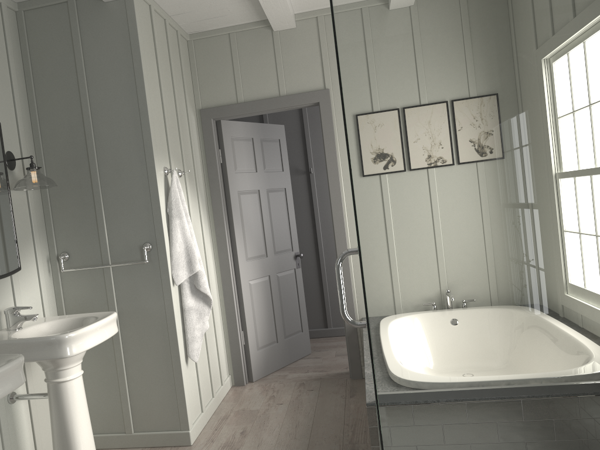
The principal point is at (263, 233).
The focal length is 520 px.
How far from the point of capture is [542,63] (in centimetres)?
97

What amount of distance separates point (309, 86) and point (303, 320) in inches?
81.3

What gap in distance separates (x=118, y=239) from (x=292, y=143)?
8.49 feet

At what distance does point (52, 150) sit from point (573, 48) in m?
2.90

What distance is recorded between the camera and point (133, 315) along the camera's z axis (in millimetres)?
3147

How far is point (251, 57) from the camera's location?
12.9ft

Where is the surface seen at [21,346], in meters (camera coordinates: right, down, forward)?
(-1.12, 0.52, 2.39)

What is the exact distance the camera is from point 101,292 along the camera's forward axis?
3.18 m

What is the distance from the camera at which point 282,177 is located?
4600 mm

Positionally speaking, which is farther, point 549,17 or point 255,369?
point 255,369

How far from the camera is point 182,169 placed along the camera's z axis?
3.57 metres

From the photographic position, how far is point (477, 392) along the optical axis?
1025 millimetres

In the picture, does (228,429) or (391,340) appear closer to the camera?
(391,340)

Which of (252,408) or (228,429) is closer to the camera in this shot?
(228,429)

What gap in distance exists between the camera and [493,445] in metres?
1.03

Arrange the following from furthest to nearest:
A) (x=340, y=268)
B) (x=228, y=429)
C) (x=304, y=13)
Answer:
(x=304, y=13) > (x=228, y=429) > (x=340, y=268)

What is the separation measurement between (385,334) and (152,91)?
2.55m

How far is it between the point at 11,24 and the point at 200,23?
1.30 metres

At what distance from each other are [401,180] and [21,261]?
2541 mm

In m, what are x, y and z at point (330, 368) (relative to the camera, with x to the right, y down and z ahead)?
(0.55, 1.12, 4.28)

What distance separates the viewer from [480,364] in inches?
40.2

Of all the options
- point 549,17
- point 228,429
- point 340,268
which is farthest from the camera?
point 228,429

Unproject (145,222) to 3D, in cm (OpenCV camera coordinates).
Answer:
(-71, -6, 310)
